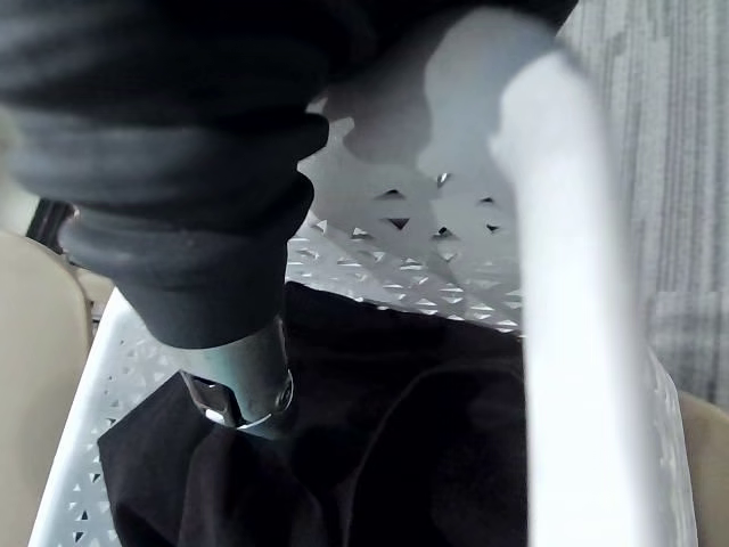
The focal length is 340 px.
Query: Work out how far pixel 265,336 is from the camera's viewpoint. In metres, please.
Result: 0.085 metres
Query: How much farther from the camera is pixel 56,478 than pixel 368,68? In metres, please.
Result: 0.112 metres
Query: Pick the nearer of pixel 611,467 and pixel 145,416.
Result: pixel 611,467
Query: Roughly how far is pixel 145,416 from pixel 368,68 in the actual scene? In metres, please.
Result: 0.190 metres
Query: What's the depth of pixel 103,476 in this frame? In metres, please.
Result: 0.181 metres
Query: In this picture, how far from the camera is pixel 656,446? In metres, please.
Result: 0.069 metres
